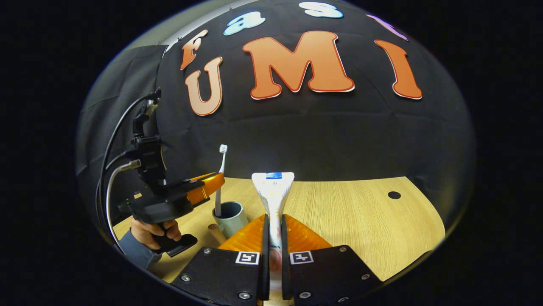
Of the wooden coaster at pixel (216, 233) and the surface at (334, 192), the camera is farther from the surface at (334, 192).
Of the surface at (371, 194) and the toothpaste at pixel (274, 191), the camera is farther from the surface at (371, 194).
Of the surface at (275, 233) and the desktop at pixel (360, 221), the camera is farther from the desktop at pixel (360, 221).
